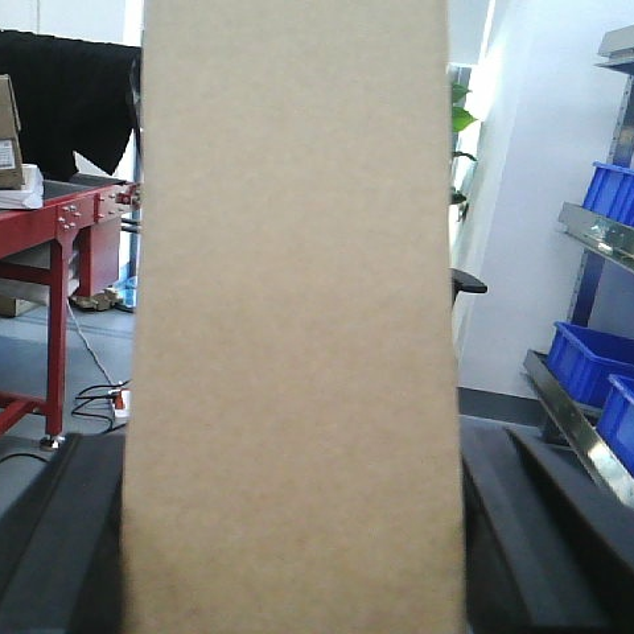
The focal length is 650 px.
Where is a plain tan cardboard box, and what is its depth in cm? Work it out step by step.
Location: (291, 494)
Endpoints: (138, 317), (448, 317)
Apparent span = 448 - 138 = 310 px
Physical span: about 4.2 cm
Depth = focal length * physical span / apparent span = 650 * 4.2 / 310 = 8.8 cm
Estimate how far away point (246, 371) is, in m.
0.086
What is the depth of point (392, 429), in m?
0.086
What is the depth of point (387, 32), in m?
0.094
